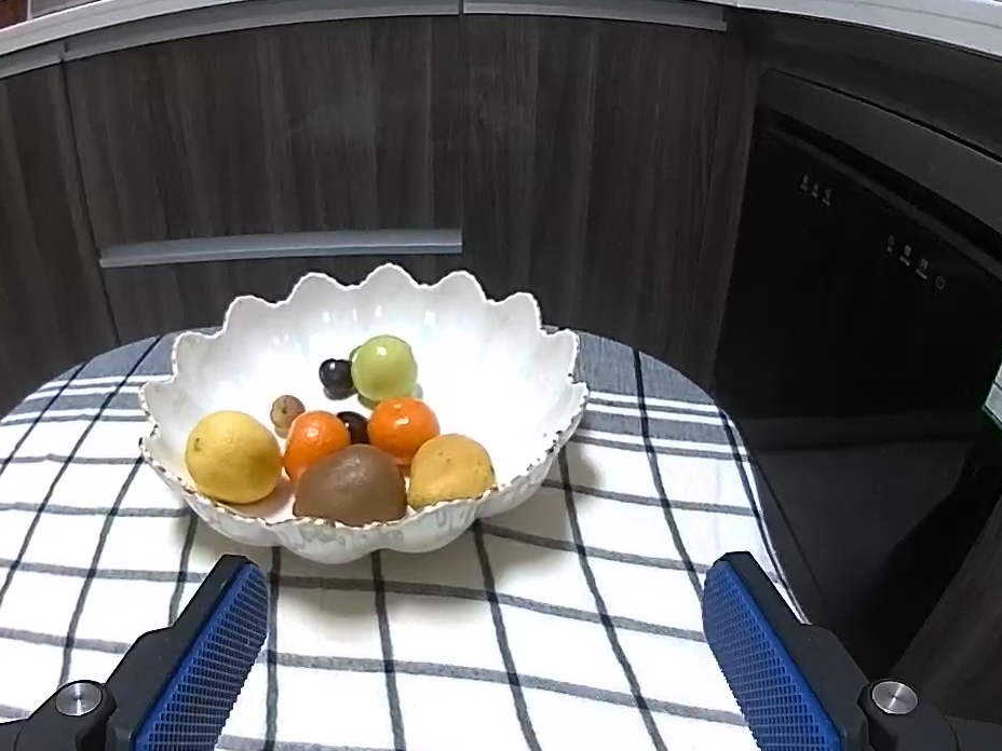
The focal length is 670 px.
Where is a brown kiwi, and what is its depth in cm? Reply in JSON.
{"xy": [351, 487], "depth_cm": 34.3}
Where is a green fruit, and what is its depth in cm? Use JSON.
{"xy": [387, 370], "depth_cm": 46.2}
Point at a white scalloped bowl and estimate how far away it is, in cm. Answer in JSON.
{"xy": [501, 384], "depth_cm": 47.7}
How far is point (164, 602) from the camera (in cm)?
33.2
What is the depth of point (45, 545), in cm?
35.6
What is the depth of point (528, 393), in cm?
45.6
